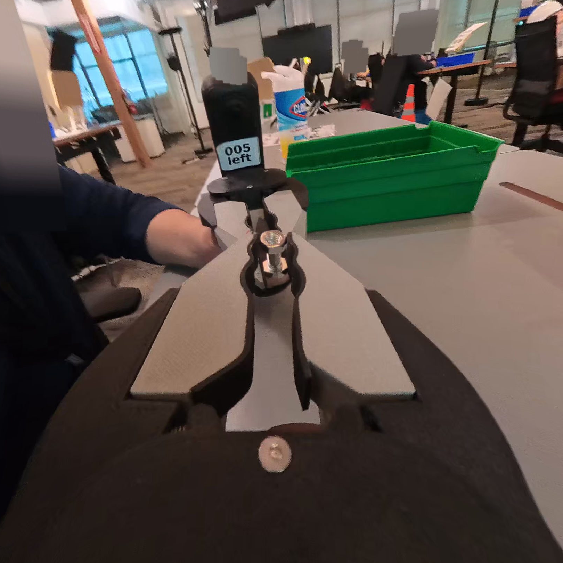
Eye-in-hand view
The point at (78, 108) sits 1979 mm from the camera.
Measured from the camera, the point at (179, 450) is 52 mm away.
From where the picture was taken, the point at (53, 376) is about 282 mm away.
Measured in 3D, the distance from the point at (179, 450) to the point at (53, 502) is 21 mm.
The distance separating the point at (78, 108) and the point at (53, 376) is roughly 2570 mm.
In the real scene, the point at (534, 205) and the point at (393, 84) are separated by 2012 mm, point to point.
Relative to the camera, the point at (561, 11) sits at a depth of 2163 mm.
